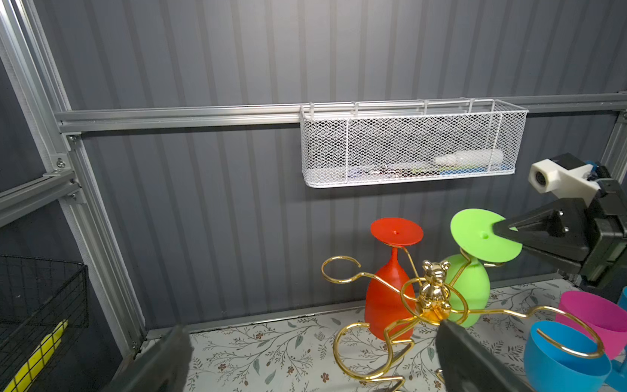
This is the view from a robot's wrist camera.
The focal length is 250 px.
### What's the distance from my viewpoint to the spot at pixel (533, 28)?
19.5 in

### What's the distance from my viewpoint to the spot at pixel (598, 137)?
24.1 in

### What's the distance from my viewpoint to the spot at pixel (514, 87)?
21.1 in

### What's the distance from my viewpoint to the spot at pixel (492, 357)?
2.9 in

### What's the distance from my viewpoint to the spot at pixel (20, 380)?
9.2 in

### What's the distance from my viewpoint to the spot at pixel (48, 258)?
16.7 in

